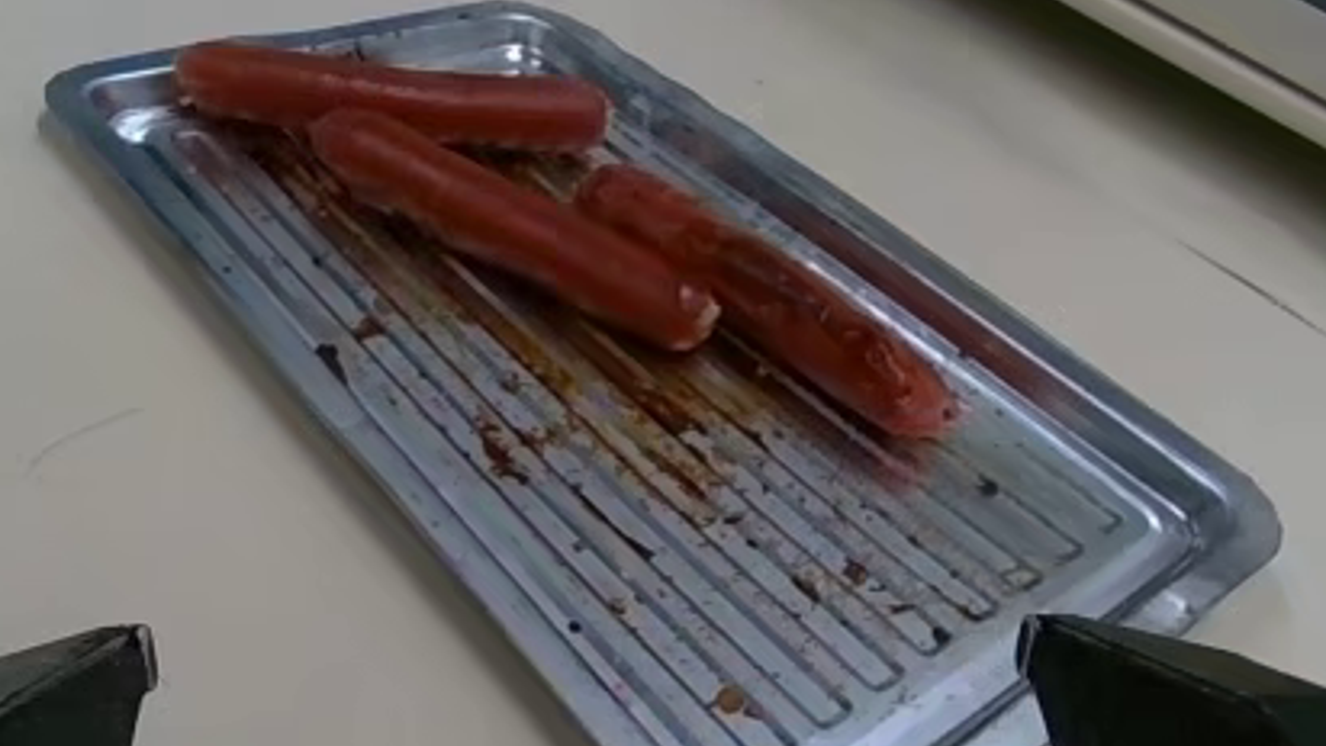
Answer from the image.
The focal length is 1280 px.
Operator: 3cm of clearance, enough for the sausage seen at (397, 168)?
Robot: Yes
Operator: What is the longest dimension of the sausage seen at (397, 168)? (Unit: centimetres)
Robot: 9.4
